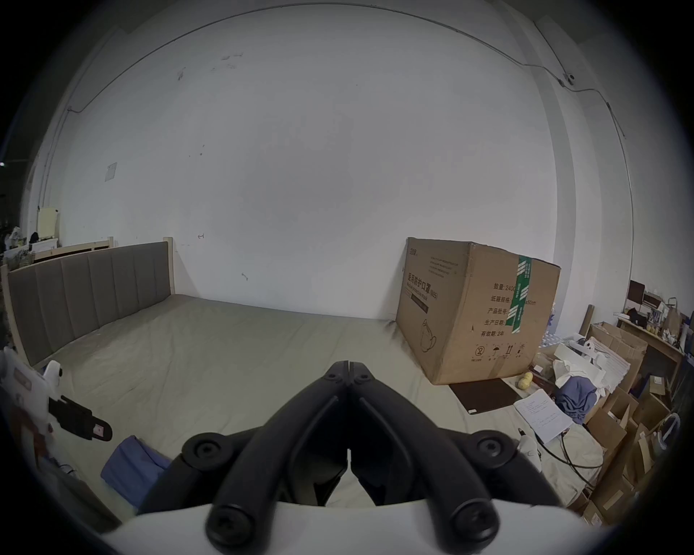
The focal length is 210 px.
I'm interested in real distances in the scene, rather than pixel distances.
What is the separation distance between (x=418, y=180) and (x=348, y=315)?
2.943 ft

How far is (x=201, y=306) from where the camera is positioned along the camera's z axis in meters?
0.987

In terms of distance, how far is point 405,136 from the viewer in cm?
100.2

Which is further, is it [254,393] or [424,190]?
[424,190]

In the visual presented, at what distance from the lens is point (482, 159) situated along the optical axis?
3.388ft

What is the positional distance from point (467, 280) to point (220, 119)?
5.338ft

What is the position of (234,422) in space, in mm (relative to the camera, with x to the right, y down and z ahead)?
(-271, 350, 371)

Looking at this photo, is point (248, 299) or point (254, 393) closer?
point (254, 393)

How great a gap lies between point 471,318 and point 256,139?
1.393 meters

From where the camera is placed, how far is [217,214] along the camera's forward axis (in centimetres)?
105.0

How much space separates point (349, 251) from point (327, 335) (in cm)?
47.7

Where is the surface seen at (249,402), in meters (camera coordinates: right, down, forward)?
(-0.262, 0.335, 0.450)

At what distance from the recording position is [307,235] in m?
1.106

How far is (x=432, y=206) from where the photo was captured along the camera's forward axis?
109.8 cm

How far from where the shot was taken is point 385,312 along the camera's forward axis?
121.7cm

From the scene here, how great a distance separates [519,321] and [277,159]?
4.584 feet

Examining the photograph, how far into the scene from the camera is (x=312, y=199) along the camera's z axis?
1068mm

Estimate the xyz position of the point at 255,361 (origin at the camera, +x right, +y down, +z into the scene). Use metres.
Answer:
(-0.318, 0.291, 0.633)

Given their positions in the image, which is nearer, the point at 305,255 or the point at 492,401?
the point at 492,401

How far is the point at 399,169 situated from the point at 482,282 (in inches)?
32.15

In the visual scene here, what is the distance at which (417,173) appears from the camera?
105.5cm
